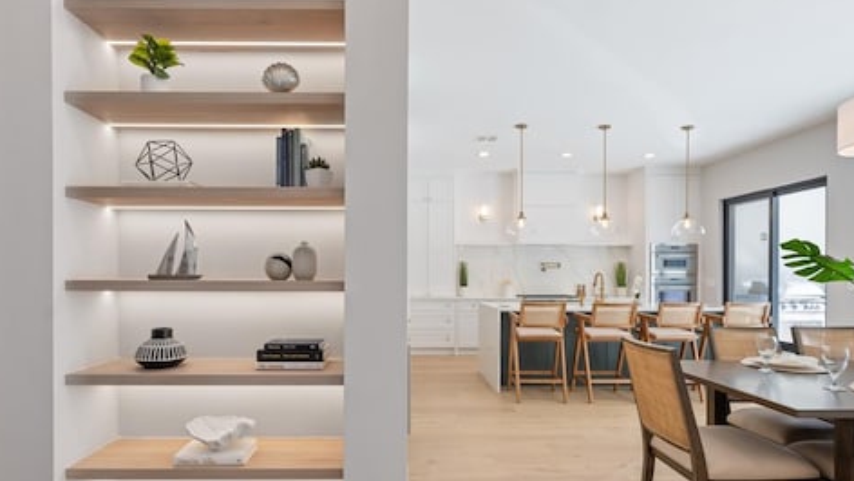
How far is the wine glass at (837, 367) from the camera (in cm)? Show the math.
Opposite edges: (828, 345), (828, 388)
True size: about 20.1 cm
Size in the image = 388 - 345 = 43 px
Focal length: about 560 px
Depth = focal length * true size / size in the image = 560 * 20.1 / 43 = 261.8 cm
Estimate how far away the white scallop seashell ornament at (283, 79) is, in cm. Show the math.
Opposite edges: (261, 77), (299, 77)
True size: about 14.2 cm
Size in the image = 299 - 261 = 38 px
Depth = focal length * true size / size in the image = 560 * 14.2 / 38 = 209.3 cm
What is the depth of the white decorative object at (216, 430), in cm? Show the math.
Opposite edges: (184, 426), (255, 426)
True size: about 25.7 cm
Size in the image = 255 - 184 = 71 px
Depth = focal length * true size / size in the image = 560 * 25.7 / 71 = 202.7 cm
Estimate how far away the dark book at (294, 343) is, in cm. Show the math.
Opposite edges: (263, 345), (325, 344)
True size: about 22.7 cm
Size in the image = sqrt((325 - 263)^2 + (345 - 344)^2) = 62 px
Depth = focal length * true size / size in the image = 560 * 22.7 / 62 = 205.0 cm
